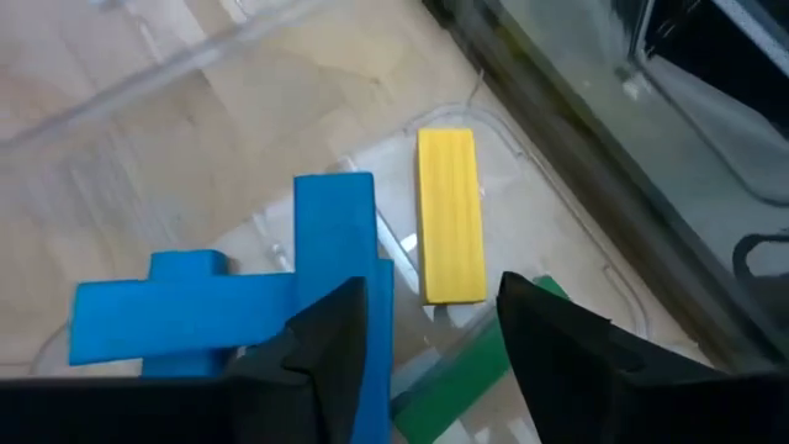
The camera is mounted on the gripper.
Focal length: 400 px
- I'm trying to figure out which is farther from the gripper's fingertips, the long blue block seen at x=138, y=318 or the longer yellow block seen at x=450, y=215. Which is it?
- the long blue block
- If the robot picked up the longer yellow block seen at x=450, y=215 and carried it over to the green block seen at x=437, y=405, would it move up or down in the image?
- down
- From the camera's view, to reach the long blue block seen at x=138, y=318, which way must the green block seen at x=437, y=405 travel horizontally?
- left
